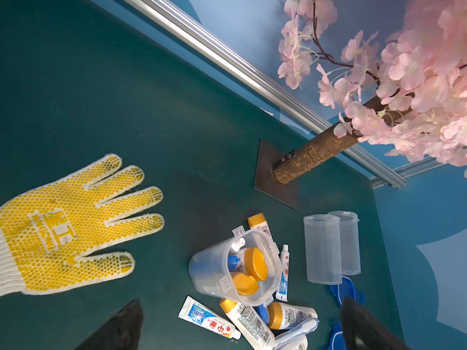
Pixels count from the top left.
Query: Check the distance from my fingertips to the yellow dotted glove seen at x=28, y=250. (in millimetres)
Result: ~276 mm
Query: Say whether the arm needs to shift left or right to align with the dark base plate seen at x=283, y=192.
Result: right
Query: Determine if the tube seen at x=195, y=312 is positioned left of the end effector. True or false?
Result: true
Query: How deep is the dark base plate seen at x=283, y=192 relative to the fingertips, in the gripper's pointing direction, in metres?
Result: ~0.368 m
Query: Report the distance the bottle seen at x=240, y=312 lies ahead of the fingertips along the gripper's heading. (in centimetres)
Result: ~13.9 cm
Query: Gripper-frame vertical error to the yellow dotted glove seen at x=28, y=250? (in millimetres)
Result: down 70 mm
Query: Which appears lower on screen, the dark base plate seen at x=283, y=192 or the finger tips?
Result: the finger tips
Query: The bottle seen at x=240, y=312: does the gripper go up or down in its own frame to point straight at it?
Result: down
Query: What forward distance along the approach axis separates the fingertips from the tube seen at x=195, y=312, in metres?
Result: ~0.128 m
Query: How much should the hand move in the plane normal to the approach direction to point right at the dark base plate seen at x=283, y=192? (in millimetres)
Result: right 104 mm and down 136 mm
